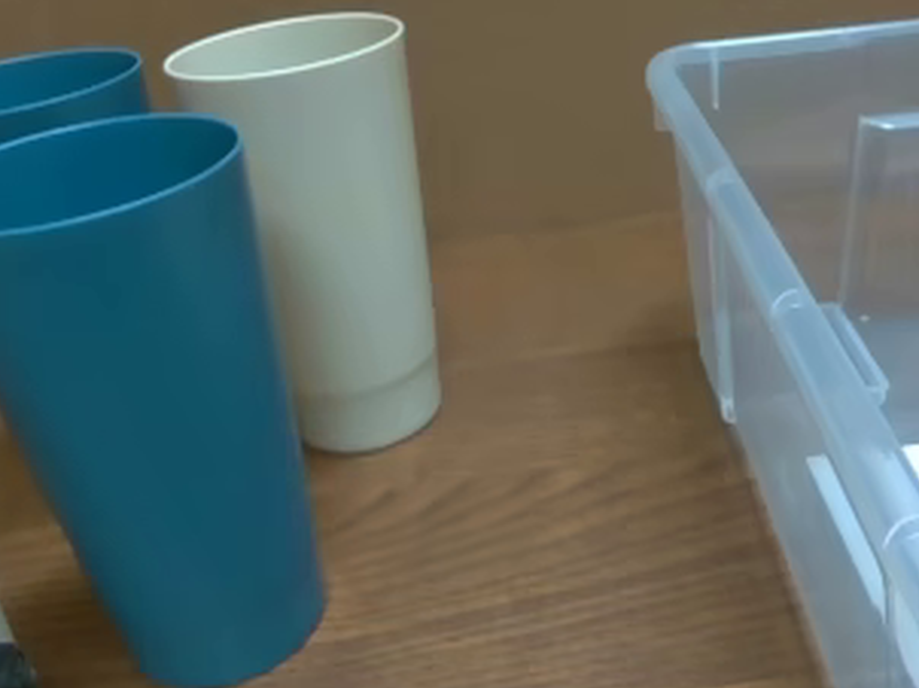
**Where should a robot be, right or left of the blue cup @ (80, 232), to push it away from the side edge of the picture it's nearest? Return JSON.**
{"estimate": "left"}

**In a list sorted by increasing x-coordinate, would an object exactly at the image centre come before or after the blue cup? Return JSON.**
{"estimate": "after"}

